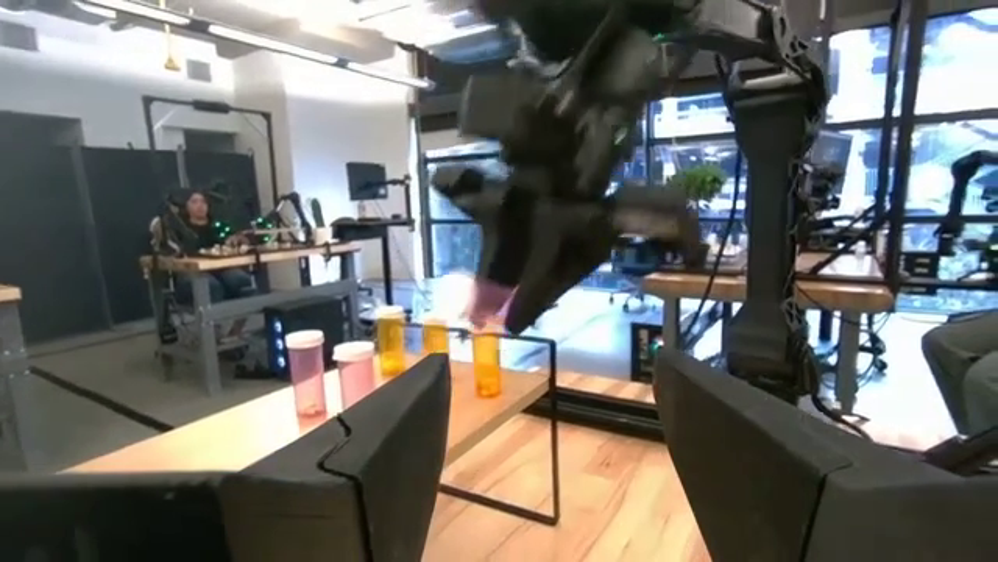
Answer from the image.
1. What's the spacing between the jaw tips and the cap at (351, 352), in centimeters? Roughly is fine.
25 cm
2. Which way must you shift to be aligned with the pink bottle at (303, 342): left or right?
Left
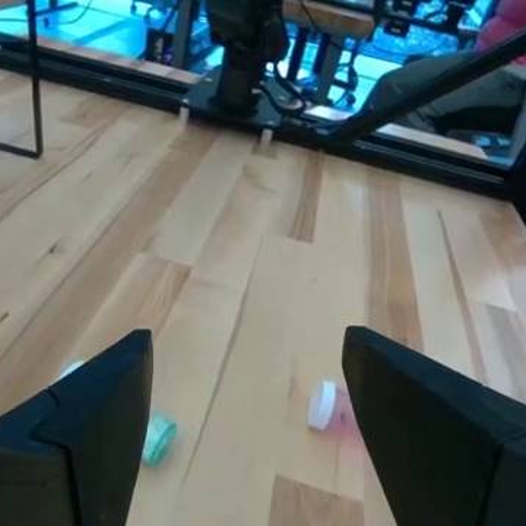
3. What's the spacing between the jaw tips and the white cap at (325, 393), in centimeters? Roughly is fine.
17 cm
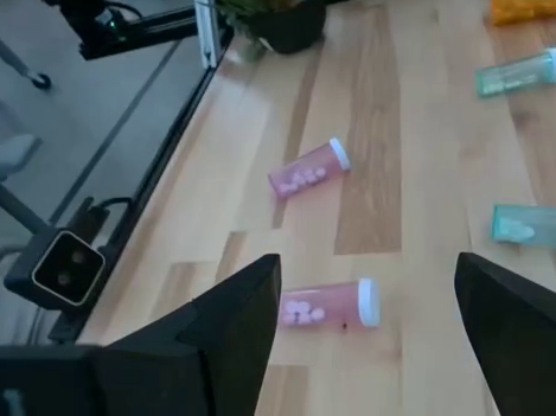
4. What's the spacing between the jaw tips and the pink bottle at (325, 161), in centimeters? Roughly is fine.
20 cm
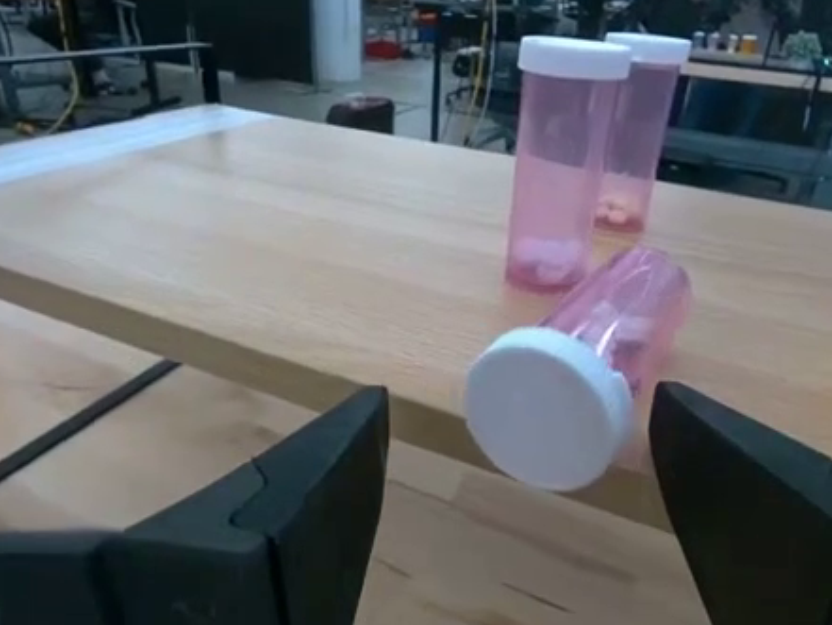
5. What's the spacing between the jaw tips and the white cap at (546, 391), in centimeters? Roughly is fine.
2 cm
